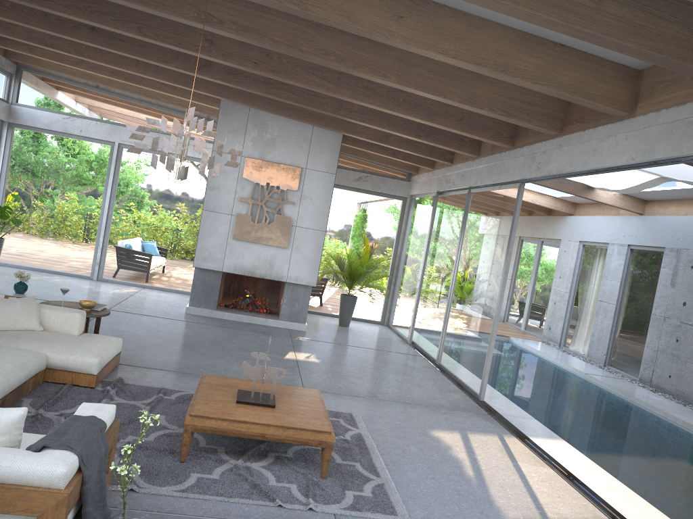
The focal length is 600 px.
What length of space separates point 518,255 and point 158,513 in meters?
14.7

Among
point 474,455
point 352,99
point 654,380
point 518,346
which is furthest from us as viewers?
point 518,346

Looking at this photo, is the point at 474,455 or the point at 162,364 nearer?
the point at 474,455

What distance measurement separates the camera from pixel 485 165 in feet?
27.0

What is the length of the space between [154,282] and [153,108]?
3.38 metres

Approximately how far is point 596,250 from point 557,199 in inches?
68.1

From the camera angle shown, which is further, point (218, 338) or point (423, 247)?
point (423, 247)

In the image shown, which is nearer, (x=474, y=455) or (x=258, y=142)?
(x=474, y=455)

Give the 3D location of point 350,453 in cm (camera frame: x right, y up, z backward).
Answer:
(4, -157, -487)

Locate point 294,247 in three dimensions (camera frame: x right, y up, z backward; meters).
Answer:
(-0.86, 0.20, -9.97)

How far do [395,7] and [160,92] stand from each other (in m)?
6.52

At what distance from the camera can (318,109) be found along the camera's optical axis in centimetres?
810

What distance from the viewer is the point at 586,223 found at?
13.5m

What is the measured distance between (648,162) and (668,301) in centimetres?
668

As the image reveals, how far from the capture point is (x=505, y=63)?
4797 mm

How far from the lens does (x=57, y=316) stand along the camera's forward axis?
19.4 feet

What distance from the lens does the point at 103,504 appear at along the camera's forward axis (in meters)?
3.14

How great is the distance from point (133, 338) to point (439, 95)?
184 inches

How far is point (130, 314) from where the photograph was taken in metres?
8.90

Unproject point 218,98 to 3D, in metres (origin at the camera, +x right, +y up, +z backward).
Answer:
(-2.16, 2.71, -10.09)

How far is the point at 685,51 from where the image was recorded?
3.74m

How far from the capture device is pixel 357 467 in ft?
15.0

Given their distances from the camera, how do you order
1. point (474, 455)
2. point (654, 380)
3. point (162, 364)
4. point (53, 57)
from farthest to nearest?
point (654, 380), point (53, 57), point (162, 364), point (474, 455)
